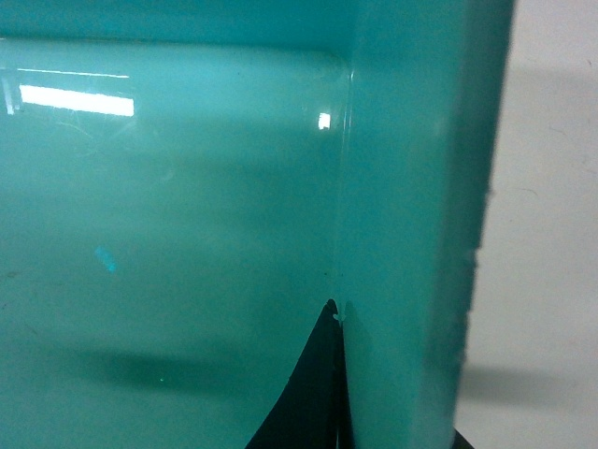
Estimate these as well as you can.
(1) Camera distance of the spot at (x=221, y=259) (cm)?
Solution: I'd estimate 14 cm.
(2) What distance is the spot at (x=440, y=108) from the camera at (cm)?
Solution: Looks like 8 cm.
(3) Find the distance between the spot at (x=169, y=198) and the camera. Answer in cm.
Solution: The camera is 14 cm from the spot at (x=169, y=198).
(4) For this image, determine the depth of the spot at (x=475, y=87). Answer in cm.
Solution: 10 cm.
